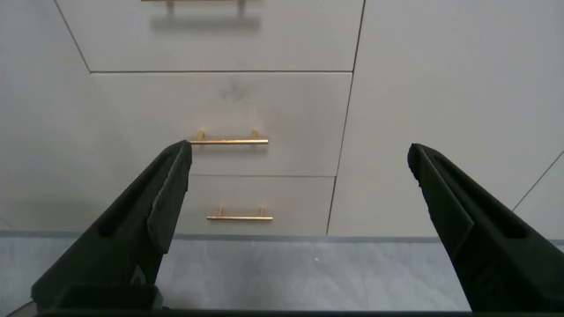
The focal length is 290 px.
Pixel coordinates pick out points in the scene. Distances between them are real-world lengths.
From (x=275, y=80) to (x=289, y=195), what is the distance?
272 millimetres

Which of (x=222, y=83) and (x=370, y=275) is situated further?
(x=370, y=275)

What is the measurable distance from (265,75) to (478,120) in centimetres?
35.9

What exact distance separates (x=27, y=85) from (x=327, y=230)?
0.638 meters

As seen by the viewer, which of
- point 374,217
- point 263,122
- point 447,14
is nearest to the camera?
point 447,14

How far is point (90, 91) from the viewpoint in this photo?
0.445 meters

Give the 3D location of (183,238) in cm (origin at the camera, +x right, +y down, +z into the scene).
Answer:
(-27.4, 22.9, 81.3)

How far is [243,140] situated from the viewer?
0.475 metres

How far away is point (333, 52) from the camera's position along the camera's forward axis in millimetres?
395

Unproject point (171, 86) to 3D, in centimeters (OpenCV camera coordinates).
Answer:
(-16.5, -10.6, 43.4)

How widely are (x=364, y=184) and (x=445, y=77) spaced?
251mm

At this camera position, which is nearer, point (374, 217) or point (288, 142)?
point (288, 142)

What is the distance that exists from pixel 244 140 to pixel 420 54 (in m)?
0.287

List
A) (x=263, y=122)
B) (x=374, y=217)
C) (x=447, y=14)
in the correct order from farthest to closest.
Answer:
(x=374, y=217), (x=263, y=122), (x=447, y=14)

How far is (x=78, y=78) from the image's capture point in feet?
1.409

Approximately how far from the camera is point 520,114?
47.0cm

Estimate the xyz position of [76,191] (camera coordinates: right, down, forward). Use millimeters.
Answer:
(-444, 75, 623)

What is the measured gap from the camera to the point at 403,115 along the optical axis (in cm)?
46.9

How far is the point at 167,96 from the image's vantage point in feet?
1.467

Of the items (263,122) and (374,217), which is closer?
(263,122)

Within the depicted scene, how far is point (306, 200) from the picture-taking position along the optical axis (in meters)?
0.627

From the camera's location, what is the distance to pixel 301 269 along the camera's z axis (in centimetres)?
74.3

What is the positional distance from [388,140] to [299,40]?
23.9 centimetres
